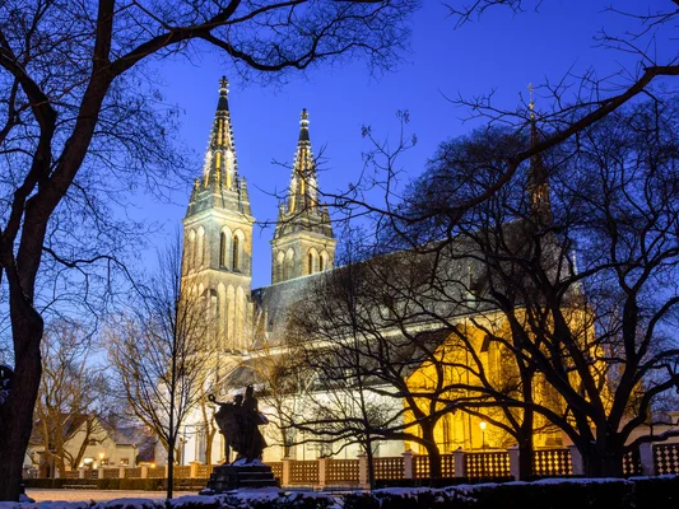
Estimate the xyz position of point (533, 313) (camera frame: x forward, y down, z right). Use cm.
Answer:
(1963, 145, 473)

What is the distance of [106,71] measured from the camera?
9.95m

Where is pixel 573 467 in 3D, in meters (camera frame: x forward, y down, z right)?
(22.43, 5.96, 6.54)

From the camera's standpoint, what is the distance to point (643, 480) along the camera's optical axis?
1281cm

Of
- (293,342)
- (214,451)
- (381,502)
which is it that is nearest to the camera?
(381,502)

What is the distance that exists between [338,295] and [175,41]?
56.0 ft

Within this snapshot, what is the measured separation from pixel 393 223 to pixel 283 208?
70.8m

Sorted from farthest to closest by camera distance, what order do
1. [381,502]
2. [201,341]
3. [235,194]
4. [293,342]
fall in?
[235,194] → [201,341] → [293,342] → [381,502]

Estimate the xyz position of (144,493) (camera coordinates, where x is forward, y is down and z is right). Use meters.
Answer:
(38.07, 11.42, -9.32)

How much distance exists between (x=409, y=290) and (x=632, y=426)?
574 centimetres

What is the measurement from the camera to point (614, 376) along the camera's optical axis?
38445 millimetres

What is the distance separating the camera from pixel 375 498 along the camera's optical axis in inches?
381

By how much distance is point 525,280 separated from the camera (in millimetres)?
23548

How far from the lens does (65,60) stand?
9167mm

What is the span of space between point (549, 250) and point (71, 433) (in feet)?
169

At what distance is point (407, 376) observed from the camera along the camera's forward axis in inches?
1779

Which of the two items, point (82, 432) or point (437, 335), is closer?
point (437, 335)

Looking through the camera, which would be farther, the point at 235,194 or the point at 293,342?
the point at 235,194

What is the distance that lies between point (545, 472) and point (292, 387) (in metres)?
22.3

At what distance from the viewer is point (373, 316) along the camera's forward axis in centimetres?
5764

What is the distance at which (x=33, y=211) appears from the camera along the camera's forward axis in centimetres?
1004

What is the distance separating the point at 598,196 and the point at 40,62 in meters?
12.7

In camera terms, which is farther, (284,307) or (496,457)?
(284,307)
